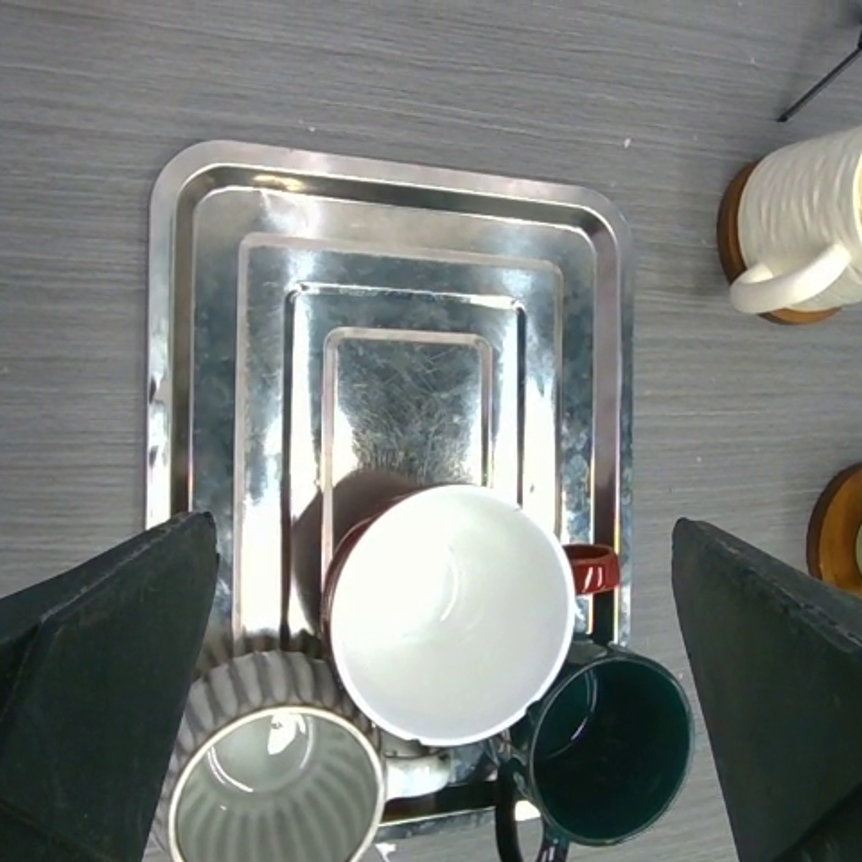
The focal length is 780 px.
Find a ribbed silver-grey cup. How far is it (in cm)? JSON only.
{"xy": [277, 789], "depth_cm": 36.8}
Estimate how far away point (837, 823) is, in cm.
8.5
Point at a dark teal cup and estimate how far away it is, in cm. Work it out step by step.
Pixel: (598, 740)
Edges: (503, 751), (690, 751)
Span in pixels = 690 - 503 = 187 px
Physical span ~ 9.2 cm
Depth = focal length * physical span / span in pixels = 780 * 9.2 / 187 = 38.4 cm
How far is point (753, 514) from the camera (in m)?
0.487
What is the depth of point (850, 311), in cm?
51.3
